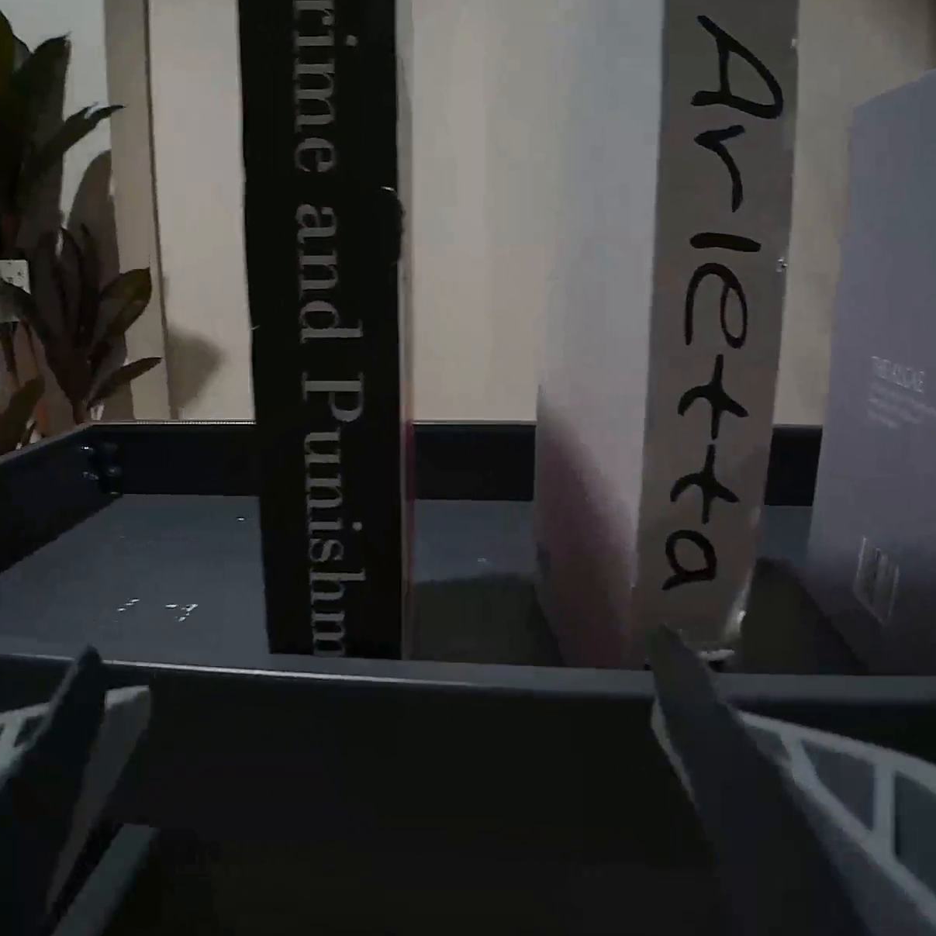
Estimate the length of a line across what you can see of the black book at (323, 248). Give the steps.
Physical span ≈ 4.0 cm
Opposite edges: (246, 250), (402, 247)
Span in the image = √((402 - 246)² + (250 - 247)²) = 156 px
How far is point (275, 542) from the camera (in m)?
0.214
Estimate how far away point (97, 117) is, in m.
1.376
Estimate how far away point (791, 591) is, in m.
0.385
